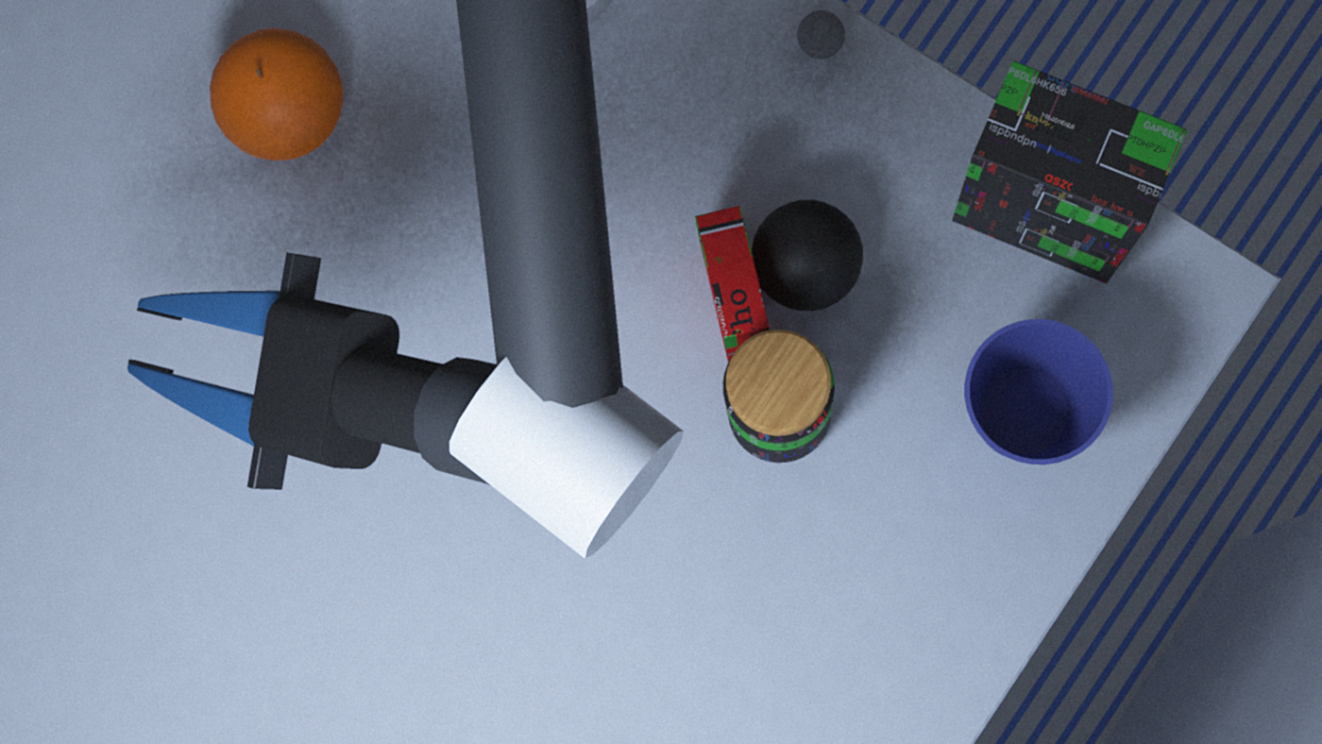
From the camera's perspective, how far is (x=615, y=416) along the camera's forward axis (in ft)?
2.996

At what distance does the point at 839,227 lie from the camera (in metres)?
1.217

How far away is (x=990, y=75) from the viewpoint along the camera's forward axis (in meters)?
2.163

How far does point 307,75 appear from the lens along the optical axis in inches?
48.97

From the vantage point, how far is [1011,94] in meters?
1.128

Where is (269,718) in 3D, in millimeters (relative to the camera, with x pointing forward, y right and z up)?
(1249, -235, -207)

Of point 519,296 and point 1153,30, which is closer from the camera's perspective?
point 519,296

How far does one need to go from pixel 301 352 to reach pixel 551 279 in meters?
0.181

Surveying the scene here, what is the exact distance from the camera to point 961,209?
1.236 metres

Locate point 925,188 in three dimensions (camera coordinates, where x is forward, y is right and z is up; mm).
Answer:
(1277, 162, 113)

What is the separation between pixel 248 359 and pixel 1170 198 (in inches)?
45.59

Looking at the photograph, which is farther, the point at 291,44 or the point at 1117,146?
the point at 291,44

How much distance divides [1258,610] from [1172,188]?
57.5 centimetres

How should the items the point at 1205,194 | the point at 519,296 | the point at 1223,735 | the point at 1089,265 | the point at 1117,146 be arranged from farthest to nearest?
the point at 1205,194 > the point at 1223,735 > the point at 1089,265 > the point at 1117,146 > the point at 519,296

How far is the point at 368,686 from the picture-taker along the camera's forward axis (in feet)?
4.094

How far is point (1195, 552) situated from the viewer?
2069mm

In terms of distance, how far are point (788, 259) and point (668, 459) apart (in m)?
0.284
